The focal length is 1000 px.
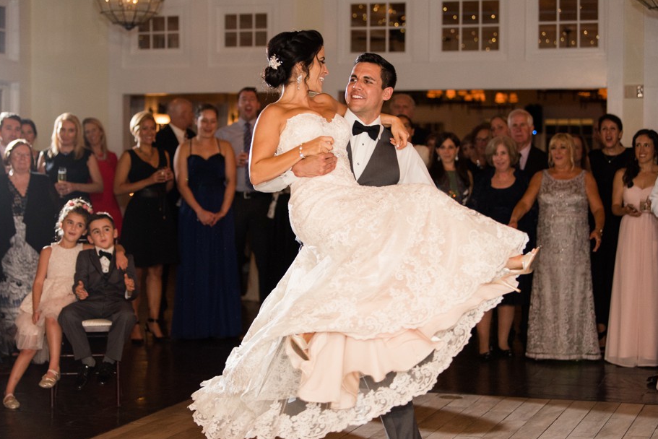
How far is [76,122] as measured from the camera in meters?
7.82

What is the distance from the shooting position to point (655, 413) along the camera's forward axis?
5381mm

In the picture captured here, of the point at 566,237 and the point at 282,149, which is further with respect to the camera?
the point at 566,237

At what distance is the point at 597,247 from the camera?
7119 mm

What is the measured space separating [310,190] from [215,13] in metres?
6.70

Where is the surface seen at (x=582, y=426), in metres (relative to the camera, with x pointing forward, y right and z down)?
(5.08, 1.28, 1.05)

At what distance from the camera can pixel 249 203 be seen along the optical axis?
26.4 feet

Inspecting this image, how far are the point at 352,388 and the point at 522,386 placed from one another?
2874mm

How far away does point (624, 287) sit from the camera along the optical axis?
6.88 m

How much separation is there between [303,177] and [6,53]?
23.5 ft

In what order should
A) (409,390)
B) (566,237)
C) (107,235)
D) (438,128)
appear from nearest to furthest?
(409,390) < (107,235) < (566,237) < (438,128)

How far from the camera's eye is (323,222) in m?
3.70

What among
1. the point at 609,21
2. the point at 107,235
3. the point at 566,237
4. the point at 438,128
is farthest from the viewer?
the point at 438,128

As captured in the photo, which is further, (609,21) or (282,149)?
(609,21)

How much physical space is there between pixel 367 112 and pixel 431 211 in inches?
29.6

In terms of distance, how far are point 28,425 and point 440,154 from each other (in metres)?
3.73

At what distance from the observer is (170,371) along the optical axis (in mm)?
6469

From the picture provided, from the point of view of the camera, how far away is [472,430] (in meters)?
4.99

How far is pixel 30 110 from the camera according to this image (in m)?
10.3

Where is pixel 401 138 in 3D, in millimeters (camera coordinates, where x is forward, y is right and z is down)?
(4074, 294, -330)

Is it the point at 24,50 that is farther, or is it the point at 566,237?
the point at 24,50

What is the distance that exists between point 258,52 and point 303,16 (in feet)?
1.87

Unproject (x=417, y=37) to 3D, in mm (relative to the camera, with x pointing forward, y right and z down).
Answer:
(9613, 852, -1749)
